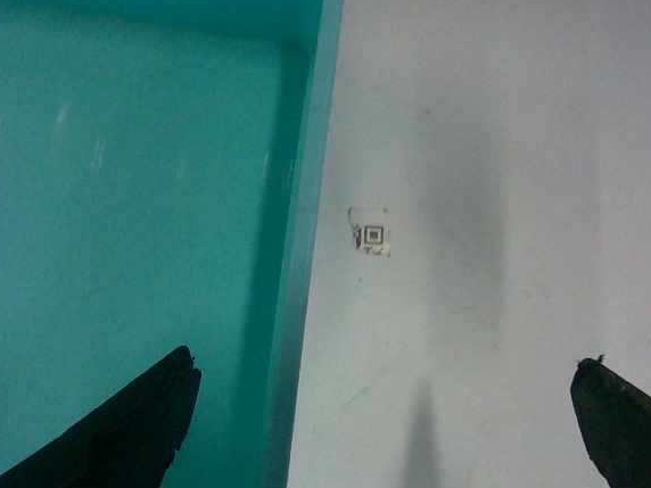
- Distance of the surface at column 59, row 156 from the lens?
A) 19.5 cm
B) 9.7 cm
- A) 19.5 cm
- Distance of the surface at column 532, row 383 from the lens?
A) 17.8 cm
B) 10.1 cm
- A) 17.8 cm
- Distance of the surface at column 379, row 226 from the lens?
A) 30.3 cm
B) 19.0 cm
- B) 19.0 cm
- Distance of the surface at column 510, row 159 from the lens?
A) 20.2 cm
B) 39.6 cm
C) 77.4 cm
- A) 20.2 cm
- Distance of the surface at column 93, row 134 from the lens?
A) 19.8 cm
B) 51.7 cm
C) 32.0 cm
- A) 19.8 cm
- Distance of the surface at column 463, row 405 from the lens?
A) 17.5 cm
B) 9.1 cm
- A) 17.5 cm
